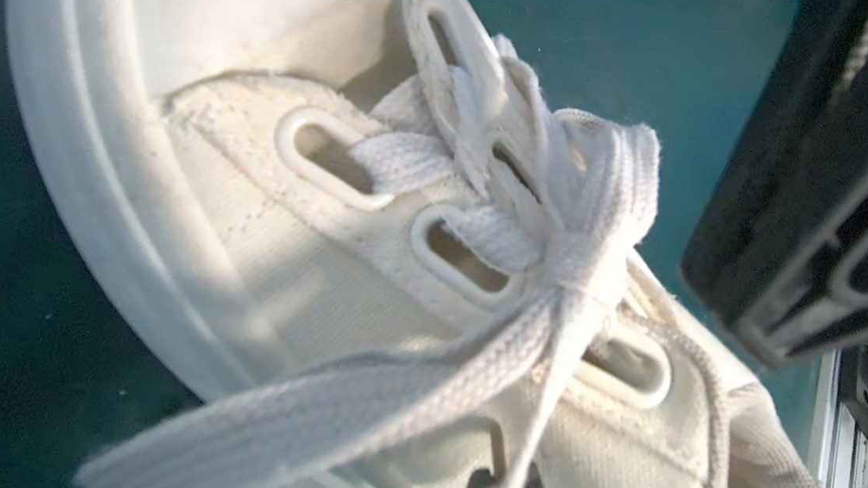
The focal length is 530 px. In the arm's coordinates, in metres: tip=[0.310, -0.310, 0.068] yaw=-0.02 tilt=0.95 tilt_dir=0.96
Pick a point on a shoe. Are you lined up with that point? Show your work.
Shoe: at (351, 231)
Spot straight below the gripper: (460, 466)
Error right in the image ≈ -0.026 m
Error up in the image ≈ 0.040 m
Image right, in the arm's axes = (cos(yaw), sin(yaw)) = (cos(-0.02), sin(-0.02)) = (1.000, -0.020)
Image up, in the arm's axes = (-sin(yaw), cos(yaw)) = (0.020, 1.000)
Move = error right × image right + error up × image up = -0.026 × (1.000, -0.020) + 0.040 × (0.020, 1.000) = (-0.025, 0.041) m
Goal = tip + move = (0.310, -0.310) + (-0.025, 0.041) = (0.285, -0.269) m
Length of the move = √((-0.025)² + 0.041²) = 0.048 m
Lined up (within 0.02 m)? 0.048 ≥ 0.02, so no
